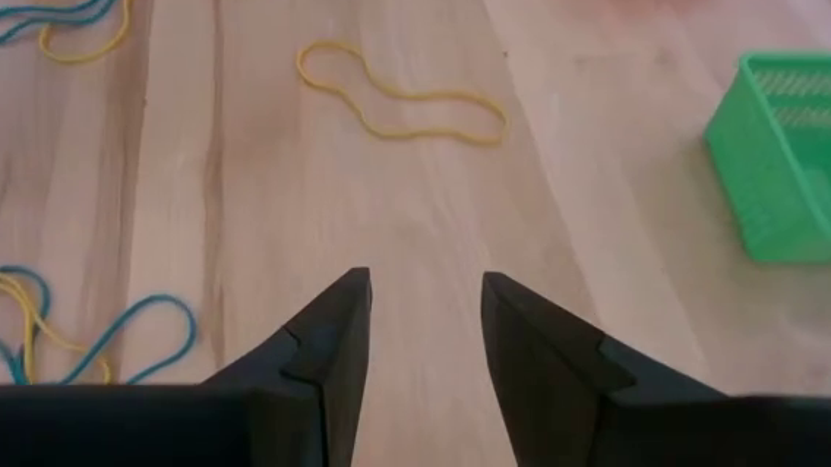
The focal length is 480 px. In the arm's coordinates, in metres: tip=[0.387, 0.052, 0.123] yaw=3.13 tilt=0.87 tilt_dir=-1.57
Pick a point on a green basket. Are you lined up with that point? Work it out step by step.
Green basket: pixel (779, 132)
Spot straight below the gripper: (412, 379)
Offset right in the picture ≈ 0.181 m
Offset up in the picture ≈ 0.107 m
Picture right, in the arm's axes = (cos(yaw), sin(yaw)) = (cos(3.13), sin(3.13)) = (-1.000, 0.012)
Picture up, in the arm's axes = (-sin(yaw), cos(yaw)) = (-0.012, -1.000)
Move = offset right × picture right + offset up × picture up = 0.181 × (-1.000, 0.012) + 0.107 × (-0.012, -1.000) = (-0.182, -0.105) m
Goal = tip + move = (0.387, 0.052) + (-0.182, -0.105) = (0.205, -0.053) m
Length of the move = √((-0.182)² + (-0.105)²) = 0.210 m
Lined up (within 0.02 m)? 0.210 ≥ 0.02, so no
